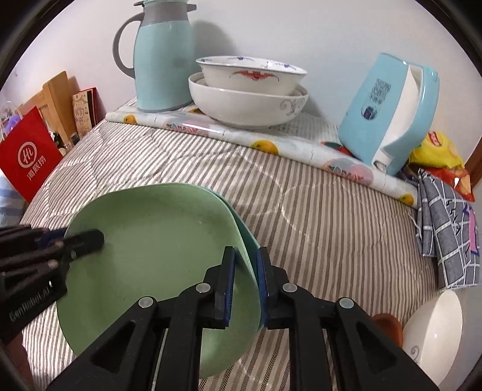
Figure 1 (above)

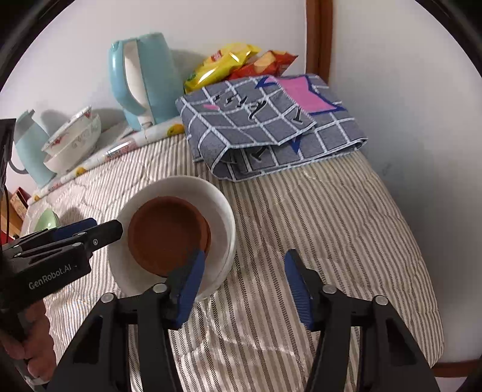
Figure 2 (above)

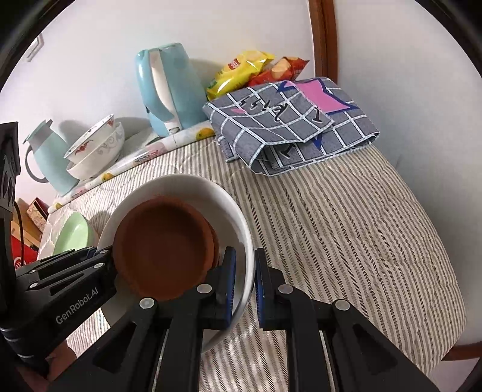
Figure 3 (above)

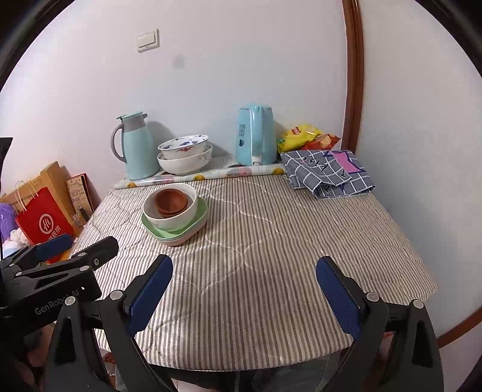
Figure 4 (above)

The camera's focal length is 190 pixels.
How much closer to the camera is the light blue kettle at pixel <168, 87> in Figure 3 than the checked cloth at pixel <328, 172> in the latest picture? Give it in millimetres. 230 mm
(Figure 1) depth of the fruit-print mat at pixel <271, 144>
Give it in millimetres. 235 mm
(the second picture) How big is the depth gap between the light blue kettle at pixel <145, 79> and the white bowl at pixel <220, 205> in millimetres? 84 mm
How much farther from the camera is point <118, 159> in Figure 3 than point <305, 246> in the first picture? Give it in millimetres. 210 mm
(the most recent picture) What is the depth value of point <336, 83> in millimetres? 577 mm
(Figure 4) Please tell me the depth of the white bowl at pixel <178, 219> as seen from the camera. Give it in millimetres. 333 mm
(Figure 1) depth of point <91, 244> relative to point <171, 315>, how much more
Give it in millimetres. 43 mm
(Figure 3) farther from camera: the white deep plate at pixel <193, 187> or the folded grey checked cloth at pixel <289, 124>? The folded grey checked cloth
